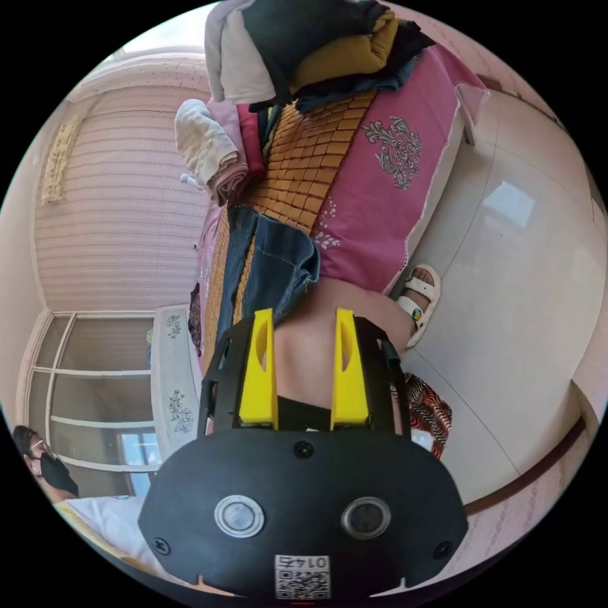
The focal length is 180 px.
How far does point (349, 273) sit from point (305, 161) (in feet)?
0.736

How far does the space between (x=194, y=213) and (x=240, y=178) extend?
182.8 centimetres

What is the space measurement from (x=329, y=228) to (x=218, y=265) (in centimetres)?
72.1

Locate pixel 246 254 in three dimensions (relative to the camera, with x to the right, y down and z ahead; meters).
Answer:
(-0.165, -0.156, 0.457)

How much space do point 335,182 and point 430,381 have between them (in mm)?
718

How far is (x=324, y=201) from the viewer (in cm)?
23.3

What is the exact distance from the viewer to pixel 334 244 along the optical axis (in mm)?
268

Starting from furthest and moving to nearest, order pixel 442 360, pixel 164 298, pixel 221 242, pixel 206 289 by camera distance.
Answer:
pixel 164 298
pixel 206 289
pixel 221 242
pixel 442 360

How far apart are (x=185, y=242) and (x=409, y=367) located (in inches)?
94.90

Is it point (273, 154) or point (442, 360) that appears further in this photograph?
point (442, 360)

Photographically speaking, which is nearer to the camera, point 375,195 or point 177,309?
point 375,195

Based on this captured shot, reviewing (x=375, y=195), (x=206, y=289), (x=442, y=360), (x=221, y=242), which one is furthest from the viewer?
(x=206, y=289)

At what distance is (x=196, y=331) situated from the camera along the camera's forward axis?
157.5 cm

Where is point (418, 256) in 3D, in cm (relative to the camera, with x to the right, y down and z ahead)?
(42.1, -20.5, 57.0)

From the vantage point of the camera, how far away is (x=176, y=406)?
1.225 m

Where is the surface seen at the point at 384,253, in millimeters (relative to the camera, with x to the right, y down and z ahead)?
(155, -114, 321)

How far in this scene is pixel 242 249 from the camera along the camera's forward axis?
46.5 cm

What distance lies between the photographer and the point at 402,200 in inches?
10.73

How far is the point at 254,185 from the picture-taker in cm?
44.2

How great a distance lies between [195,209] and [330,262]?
2.102 m

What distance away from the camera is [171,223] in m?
1.505

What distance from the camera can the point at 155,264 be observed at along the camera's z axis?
1.652m
